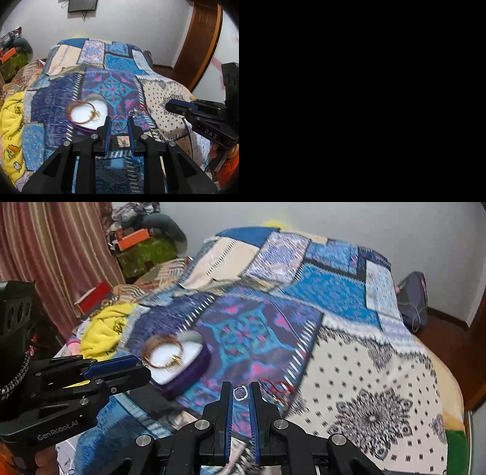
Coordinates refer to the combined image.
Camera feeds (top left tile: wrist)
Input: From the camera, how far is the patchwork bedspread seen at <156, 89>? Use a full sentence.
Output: The patchwork bedspread seen at <156, 89> lies at roughly 0.33 meters from the camera.
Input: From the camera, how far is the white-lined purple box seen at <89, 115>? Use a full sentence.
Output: The white-lined purple box seen at <89, 115> lies at roughly 0.19 meters from the camera.
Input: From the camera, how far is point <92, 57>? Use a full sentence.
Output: Point <92, 57> lies at roughly 0.54 meters from the camera.
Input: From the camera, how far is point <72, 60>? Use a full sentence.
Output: Point <72, 60> lies at roughly 0.48 meters from the camera.
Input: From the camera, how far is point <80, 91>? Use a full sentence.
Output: Point <80, 91> lies at roughly 0.25 meters from the camera.
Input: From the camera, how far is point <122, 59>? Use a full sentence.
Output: Point <122, 59> lies at roughly 0.62 meters from the camera.
